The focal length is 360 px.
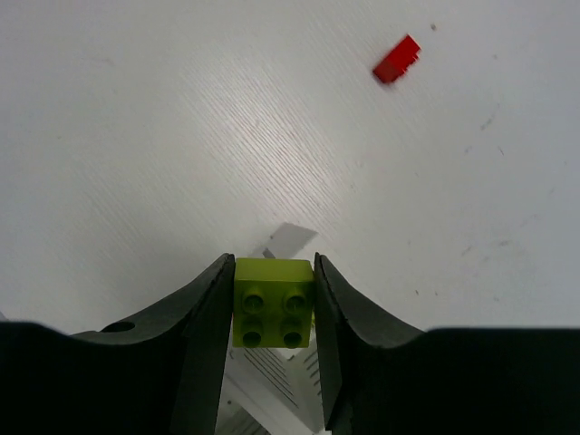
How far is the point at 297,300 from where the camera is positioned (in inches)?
5.29

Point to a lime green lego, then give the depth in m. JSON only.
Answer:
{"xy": [274, 304], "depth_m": 0.134}

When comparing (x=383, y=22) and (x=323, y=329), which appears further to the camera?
(x=383, y=22)

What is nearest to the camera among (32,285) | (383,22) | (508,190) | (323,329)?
(323,329)

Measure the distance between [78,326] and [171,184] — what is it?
0.151 meters

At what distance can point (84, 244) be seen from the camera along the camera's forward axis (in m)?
0.312

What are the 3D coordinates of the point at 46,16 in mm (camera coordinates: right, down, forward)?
(-208, -176, 300)

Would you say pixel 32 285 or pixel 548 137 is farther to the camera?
pixel 548 137

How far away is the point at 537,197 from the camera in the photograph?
38.0cm

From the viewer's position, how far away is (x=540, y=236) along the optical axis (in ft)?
1.254

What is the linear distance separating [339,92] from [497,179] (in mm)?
192

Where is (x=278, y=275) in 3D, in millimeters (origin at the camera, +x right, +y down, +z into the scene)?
(-4, 20, 135)

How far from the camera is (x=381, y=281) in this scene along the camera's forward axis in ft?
1.166

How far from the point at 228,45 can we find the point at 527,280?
0.391 m

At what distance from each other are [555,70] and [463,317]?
28.3 centimetres

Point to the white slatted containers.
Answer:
(285, 386)

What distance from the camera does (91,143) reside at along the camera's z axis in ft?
1.014

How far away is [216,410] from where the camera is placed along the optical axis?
4.20 inches

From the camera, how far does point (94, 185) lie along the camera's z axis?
31.1 centimetres
